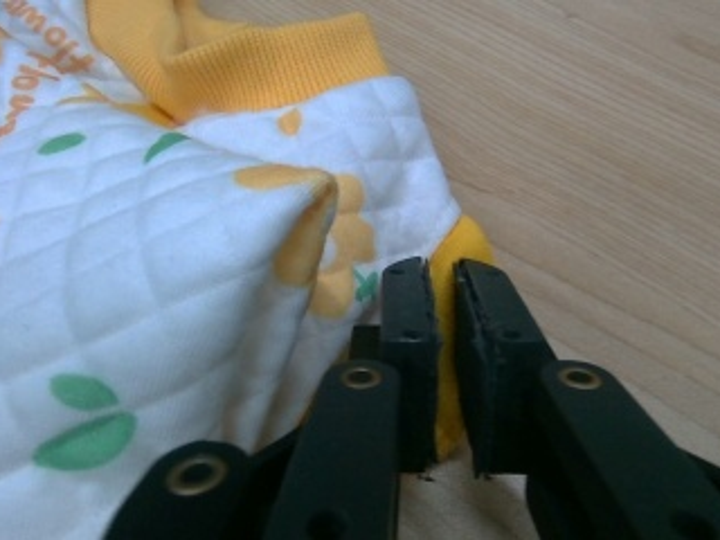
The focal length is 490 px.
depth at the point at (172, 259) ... 7.2 cm
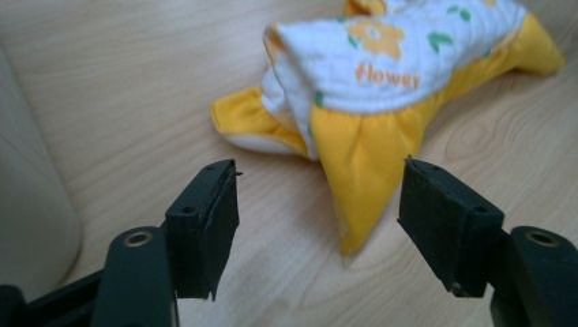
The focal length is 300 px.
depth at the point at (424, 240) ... 8.7 cm
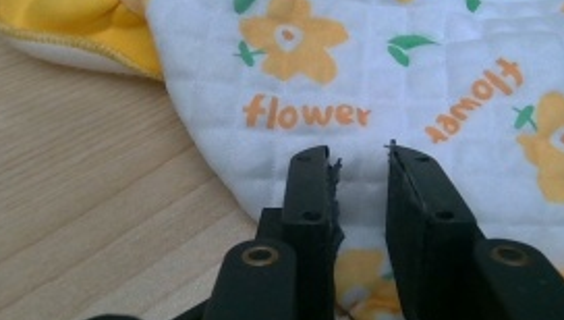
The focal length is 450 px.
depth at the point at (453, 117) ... 9.4 cm
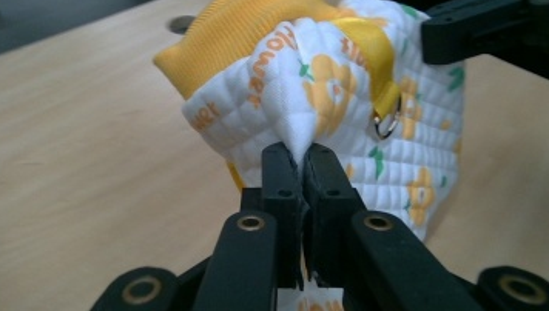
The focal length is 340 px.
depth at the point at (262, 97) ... 11.9 cm
